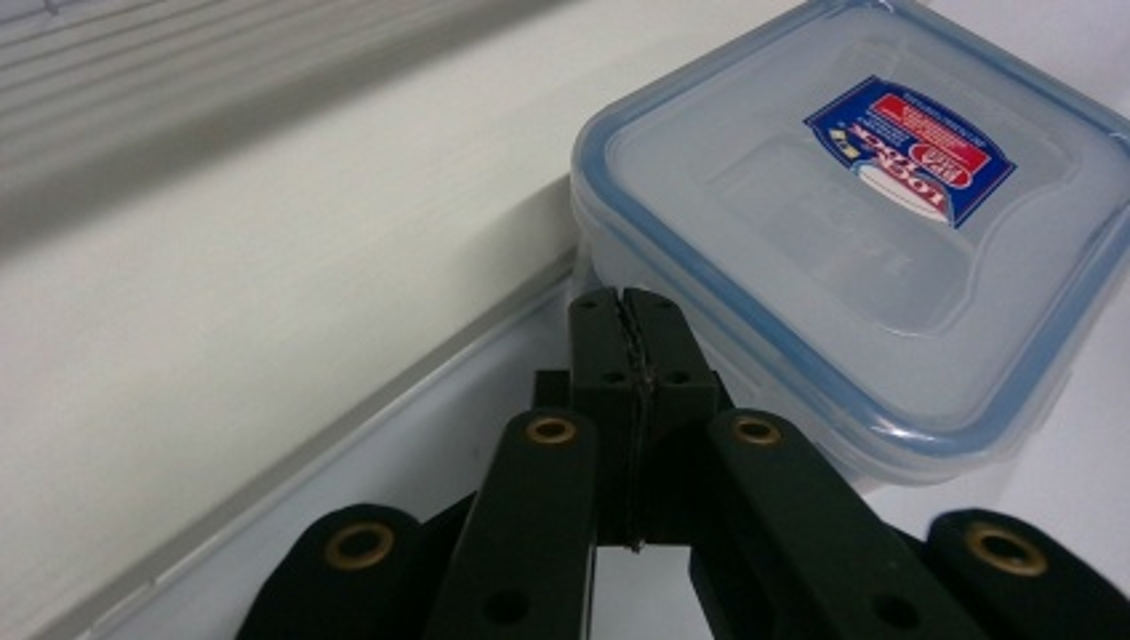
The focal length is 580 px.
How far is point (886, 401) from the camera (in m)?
0.09
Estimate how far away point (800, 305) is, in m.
0.10
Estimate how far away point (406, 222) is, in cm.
14.3
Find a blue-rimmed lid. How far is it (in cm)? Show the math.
Location: (854, 201)
Edge pixels: (632, 94), (1080, 349)
Size in the image = √((1080 − 632)² + (349 − 94)²) = 515 px
Actual size ≈ 9.4 cm
Distance = focal length × actual size / size in the image = 580 × 9.4 / 515 = 10.6 cm
